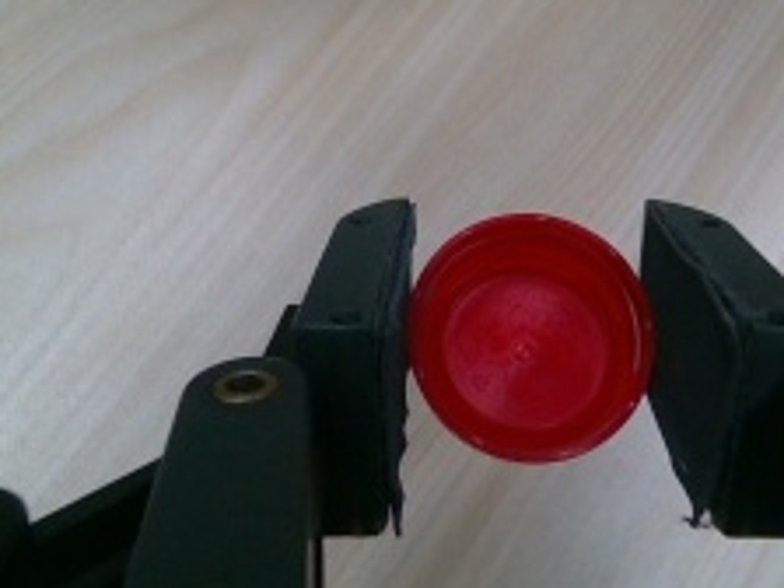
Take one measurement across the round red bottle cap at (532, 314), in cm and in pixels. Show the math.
True size ≈ 3.0 cm
Edges: (532, 215), (532, 463)
Size in pixels = 463 - 215 = 248 px
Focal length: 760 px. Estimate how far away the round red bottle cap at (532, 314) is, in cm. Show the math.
Distance from the camera = focal length × true size / size in pixels = 760 × 3.0 / 248 = 9.2 cm
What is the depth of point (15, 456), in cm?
14.2
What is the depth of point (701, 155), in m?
0.182
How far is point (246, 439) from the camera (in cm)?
6.4
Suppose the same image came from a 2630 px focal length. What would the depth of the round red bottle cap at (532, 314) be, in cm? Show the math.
Distance from the camera = focal length × true size / size in pixels = 2630 × 3.0 / 248 = 31.8 cm
